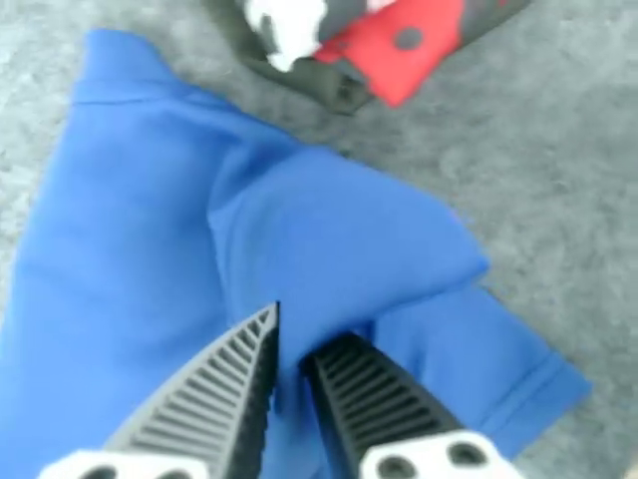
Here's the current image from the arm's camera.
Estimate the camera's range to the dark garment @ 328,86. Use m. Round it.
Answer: The dark garment @ 328,86 is at a depth of 0.17 m.
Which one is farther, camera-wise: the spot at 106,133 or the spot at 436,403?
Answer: Out of the spot at 106,133 and the spot at 436,403, the one further from the camera is the spot at 106,133.
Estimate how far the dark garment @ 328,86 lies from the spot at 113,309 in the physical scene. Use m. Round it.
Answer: The vector from the spot at 113,309 to the dark garment @ 328,86 has a length of 0.12 m.
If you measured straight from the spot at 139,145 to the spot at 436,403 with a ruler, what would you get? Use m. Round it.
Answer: The spot at 436,403 lies at a distance from the spot at 139,145 of about 0.14 m.
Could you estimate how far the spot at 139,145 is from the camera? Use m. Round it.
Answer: In this image, the depth of the spot at 139,145 is roughly 0.17 m.
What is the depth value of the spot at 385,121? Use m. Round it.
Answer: The distance from the camera to the spot at 385,121 is 0.18 m.
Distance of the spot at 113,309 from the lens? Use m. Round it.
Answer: The spot at 113,309 appears at a camera distance of 0.17 m.
